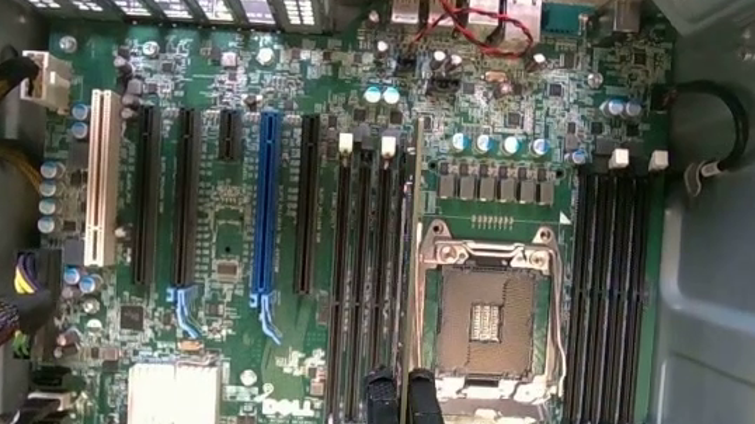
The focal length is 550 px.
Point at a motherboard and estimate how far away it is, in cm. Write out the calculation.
Pixel: (282, 216)
Edge pixels: (59, 262), (660, 240)
Size in the image = √((660 − 59)² + (262 − 240)²) = 601 px
Actual size ≈ 31.0 cm
Distance = focal length × actual size / size in the image = 550 × 31.0 / 601 = 28.4 cm
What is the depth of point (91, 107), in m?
0.277
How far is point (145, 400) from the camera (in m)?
0.273
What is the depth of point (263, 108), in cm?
28.2
